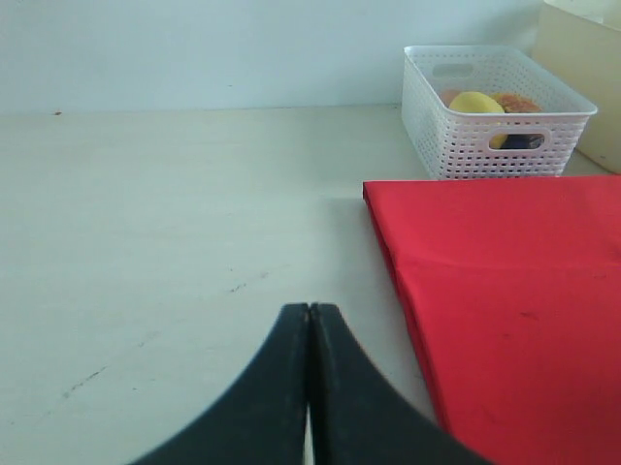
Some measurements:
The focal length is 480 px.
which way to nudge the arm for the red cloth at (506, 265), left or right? right
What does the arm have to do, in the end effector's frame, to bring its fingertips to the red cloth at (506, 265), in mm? right 153; down 101; forward 238
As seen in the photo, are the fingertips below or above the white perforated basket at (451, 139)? below
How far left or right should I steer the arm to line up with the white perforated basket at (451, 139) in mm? right 136
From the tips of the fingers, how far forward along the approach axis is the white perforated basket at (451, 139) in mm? 356
